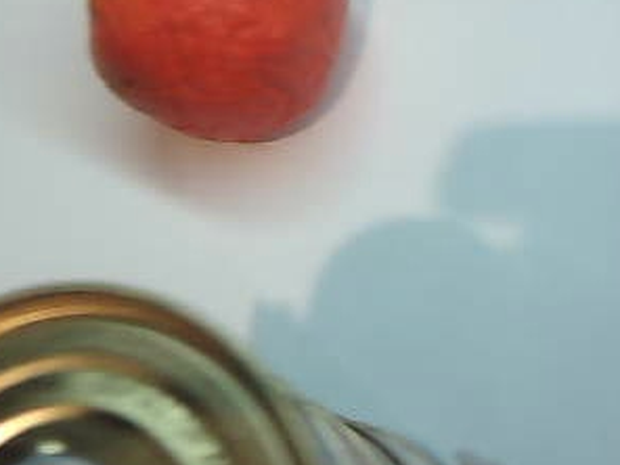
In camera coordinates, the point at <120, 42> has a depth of 238 mm.
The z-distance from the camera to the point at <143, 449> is 90 mm.
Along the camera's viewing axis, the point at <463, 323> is 262 mm out.
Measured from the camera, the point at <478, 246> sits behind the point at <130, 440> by 176 mm.
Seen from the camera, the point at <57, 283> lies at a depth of 298 mm.
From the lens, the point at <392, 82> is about 283 mm away.
